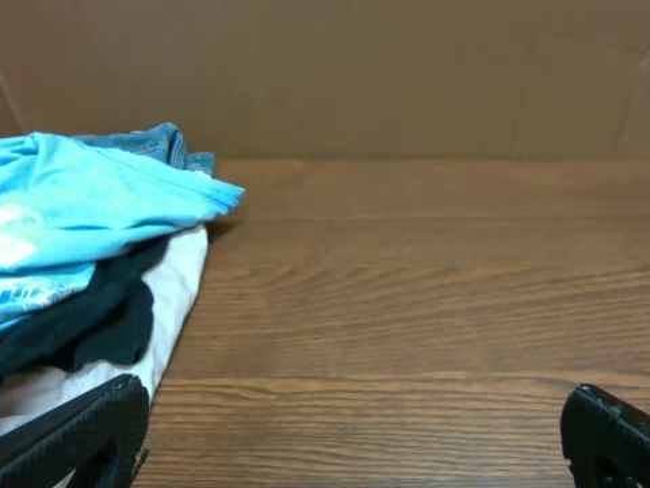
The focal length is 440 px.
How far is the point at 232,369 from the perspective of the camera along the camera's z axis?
11.95 inches

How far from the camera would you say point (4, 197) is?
0.373 m

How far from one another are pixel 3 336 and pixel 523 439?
30.9 cm

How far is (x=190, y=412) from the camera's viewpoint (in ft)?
0.906

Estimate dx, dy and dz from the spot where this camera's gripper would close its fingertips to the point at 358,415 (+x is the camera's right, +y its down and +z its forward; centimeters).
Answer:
(1.4, 7.1, 17.3)

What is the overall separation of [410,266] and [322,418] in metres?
0.172

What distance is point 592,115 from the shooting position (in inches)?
21.84

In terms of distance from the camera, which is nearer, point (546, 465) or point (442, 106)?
point (546, 465)

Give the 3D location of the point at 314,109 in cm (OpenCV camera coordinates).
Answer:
(-1.2, -17.5, 57.5)

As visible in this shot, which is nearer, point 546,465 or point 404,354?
point 546,465

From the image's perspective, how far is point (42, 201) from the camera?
0.365 metres

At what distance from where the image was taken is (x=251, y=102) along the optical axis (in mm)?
575

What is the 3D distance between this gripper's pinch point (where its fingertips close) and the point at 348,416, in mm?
187

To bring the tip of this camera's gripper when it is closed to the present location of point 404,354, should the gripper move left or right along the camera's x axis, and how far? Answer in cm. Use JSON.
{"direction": "right", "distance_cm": 5.0}

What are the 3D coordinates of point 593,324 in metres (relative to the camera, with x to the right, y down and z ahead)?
(0.207, 0.062, 0.321)

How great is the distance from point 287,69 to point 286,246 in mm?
248

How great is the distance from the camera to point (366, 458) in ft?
0.801

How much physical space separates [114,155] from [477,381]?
0.390 meters

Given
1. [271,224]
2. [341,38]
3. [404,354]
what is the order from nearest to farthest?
[404,354], [271,224], [341,38]

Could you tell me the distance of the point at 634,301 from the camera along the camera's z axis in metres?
0.340

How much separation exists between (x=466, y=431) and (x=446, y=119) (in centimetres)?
42.8

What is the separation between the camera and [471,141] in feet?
1.920

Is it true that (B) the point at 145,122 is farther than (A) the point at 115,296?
Yes

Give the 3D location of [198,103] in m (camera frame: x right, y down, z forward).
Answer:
(-0.162, -0.181, 0.581)

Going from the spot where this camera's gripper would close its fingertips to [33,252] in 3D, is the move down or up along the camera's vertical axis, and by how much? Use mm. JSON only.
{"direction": "up", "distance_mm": 28}

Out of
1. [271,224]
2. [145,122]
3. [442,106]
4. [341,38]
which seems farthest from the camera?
[145,122]

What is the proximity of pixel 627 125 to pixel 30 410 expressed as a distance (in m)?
0.695
